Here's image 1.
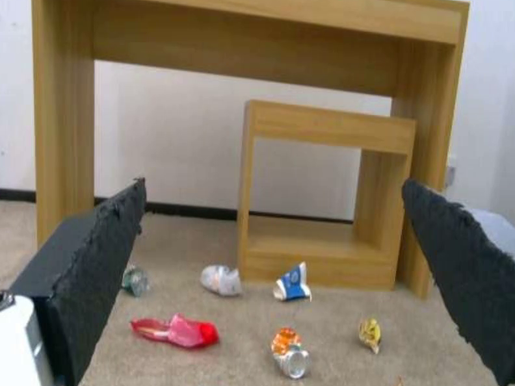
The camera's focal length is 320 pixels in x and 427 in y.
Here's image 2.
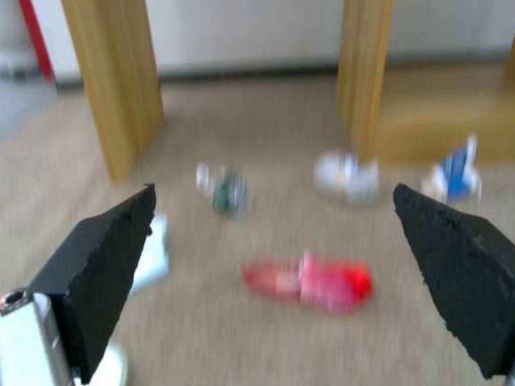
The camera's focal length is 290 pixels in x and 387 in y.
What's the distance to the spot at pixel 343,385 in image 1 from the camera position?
714 mm.
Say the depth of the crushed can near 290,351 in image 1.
718 mm.
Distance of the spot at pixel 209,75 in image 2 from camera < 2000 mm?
Yes.
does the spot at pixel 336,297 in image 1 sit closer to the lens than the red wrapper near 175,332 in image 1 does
No.
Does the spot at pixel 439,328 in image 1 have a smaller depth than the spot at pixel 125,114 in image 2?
No.
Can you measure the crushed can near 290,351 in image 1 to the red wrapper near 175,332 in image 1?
279 mm.
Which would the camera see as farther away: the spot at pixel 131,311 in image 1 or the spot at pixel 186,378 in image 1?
The spot at pixel 131,311 in image 1.
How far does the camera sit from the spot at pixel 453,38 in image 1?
1037 mm.
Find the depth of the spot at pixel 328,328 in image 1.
910 mm.
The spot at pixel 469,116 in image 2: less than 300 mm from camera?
No.
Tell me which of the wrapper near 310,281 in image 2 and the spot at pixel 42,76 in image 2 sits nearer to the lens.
The wrapper near 310,281 in image 2.
